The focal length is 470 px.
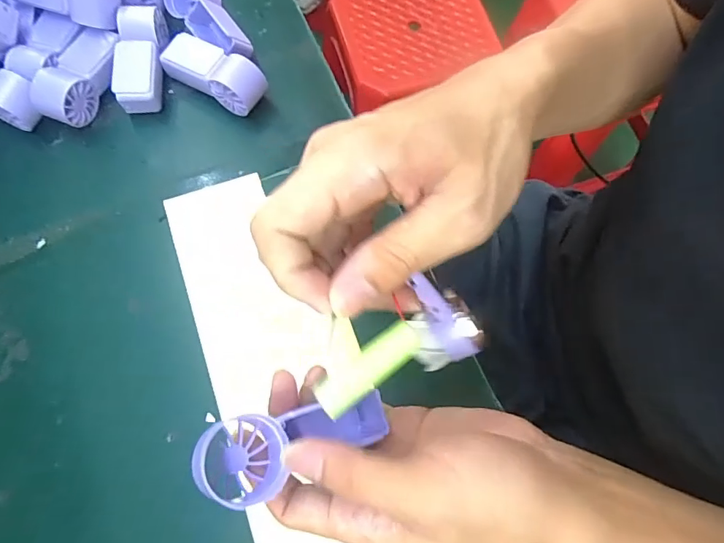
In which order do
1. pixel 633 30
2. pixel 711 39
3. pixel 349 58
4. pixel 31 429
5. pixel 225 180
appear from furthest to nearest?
1. pixel 349 58
2. pixel 225 180
3. pixel 31 429
4. pixel 633 30
5. pixel 711 39

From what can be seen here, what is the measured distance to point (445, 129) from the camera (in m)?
0.17

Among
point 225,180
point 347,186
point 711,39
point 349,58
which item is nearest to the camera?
point 347,186

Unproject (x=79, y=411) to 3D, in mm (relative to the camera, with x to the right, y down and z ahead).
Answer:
(-198, 98, 329)

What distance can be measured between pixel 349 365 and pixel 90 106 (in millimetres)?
354

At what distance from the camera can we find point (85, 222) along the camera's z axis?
374 millimetres

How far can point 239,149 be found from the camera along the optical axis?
0.40 m

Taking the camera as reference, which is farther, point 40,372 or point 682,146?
point 40,372

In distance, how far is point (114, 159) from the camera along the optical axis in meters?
0.40

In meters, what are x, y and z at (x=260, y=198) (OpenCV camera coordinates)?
(-0.083, -0.060, 0.383)

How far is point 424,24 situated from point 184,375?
2.569ft

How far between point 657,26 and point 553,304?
252mm

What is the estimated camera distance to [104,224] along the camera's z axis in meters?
0.37

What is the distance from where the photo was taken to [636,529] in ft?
0.71

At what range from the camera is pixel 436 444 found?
0.773ft

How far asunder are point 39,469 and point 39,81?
0.29 meters

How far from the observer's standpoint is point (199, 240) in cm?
36.8

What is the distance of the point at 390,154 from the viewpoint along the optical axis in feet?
0.55

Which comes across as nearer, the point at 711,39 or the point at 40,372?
the point at 711,39

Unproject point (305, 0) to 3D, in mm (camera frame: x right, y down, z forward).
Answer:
(-143, -685, 1190)

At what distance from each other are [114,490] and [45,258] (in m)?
0.18

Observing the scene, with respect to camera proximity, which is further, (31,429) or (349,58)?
(349,58)

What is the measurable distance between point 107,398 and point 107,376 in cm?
1.5
